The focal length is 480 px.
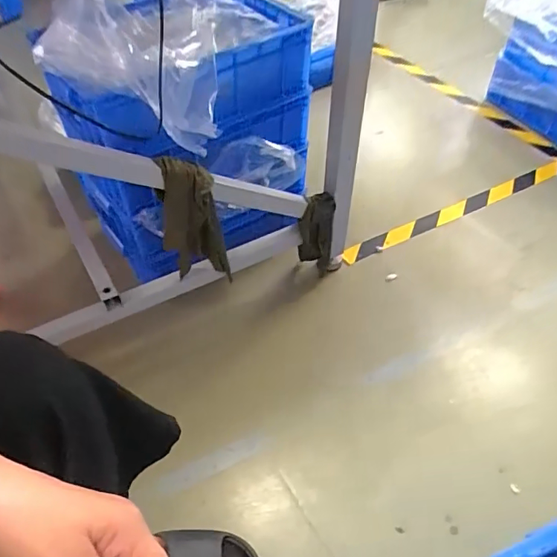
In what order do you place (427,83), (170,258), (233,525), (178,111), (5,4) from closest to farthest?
(233,525) → (178,111) → (170,258) → (427,83) → (5,4)

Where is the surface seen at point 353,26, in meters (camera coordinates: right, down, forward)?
(0.108, -0.368, 0.849)

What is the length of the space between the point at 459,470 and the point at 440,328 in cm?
30.4

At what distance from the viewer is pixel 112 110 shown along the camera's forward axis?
0.745 meters

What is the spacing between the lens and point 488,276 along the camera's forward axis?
42.66 inches

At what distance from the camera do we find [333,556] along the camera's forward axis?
2.148 ft

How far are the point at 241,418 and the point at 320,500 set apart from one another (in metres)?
0.201

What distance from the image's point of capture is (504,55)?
56.86 inches

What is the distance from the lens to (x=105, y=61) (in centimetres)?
74.9

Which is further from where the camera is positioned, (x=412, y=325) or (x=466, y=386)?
(x=412, y=325)

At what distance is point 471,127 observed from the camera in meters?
1.460

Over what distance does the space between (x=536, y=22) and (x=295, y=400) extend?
118.1 cm

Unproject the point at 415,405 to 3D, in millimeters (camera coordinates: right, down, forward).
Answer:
(245, 233, 853)

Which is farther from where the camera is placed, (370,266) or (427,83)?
(427,83)

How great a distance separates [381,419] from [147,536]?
66.3 centimetres

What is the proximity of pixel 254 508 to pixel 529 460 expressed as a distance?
454 mm

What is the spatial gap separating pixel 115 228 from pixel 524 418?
2.740 feet

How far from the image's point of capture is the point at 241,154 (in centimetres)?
91.8

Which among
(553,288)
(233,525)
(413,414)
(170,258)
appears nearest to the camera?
(233,525)

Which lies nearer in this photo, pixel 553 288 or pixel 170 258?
pixel 170 258

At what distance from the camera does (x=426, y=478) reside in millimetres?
755

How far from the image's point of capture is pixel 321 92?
5.316ft

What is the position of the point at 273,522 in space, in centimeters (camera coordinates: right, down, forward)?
(-0.6, 38.0, 68.8)
